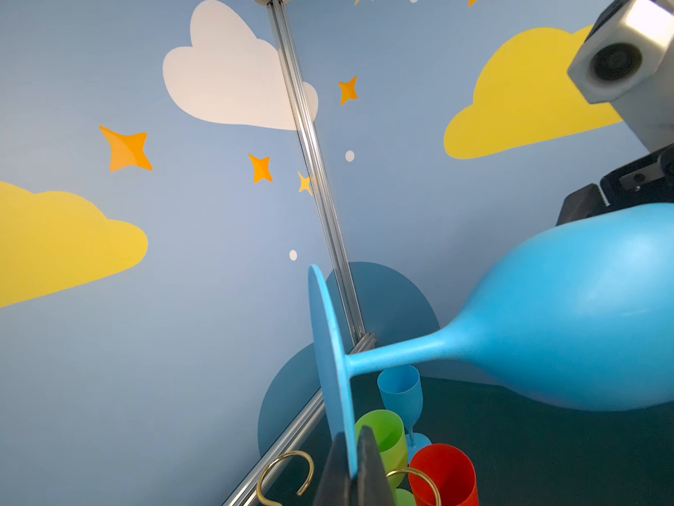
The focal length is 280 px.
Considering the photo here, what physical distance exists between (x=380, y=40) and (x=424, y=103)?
0.512ft

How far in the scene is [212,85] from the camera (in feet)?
1.892

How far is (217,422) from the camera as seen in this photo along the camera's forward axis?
503 mm

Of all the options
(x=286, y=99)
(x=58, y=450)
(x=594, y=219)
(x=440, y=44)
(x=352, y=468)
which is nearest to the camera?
(x=352, y=468)

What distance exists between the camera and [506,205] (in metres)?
0.598

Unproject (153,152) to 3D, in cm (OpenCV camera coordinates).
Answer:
(-28.5, -14.2, 47.4)

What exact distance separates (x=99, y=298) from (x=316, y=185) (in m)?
0.530

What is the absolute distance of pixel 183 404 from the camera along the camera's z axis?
46.3cm

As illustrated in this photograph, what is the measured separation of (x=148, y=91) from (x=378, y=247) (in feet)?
1.816

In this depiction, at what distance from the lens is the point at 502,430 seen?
0.538 meters

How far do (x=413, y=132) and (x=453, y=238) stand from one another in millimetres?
245

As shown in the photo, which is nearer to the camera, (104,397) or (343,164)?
(104,397)

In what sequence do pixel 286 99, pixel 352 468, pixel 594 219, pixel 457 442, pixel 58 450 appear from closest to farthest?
pixel 352 468, pixel 594 219, pixel 58 450, pixel 457 442, pixel 286 99

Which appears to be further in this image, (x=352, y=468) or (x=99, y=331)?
(x=99, y=331)

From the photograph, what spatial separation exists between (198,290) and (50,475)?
10.72 inches

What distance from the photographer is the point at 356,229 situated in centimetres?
80.2

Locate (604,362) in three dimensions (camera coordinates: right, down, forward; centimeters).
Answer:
(8.5, 3.2, 8.3)

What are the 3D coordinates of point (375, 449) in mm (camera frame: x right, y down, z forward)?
(11, 52, 75)

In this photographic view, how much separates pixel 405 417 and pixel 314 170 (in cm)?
59.6

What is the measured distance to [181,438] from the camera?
0.453 m

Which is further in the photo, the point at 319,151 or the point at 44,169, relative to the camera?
the point at 319,151

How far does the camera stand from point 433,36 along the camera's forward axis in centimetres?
59.5

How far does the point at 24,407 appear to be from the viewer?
0.326m
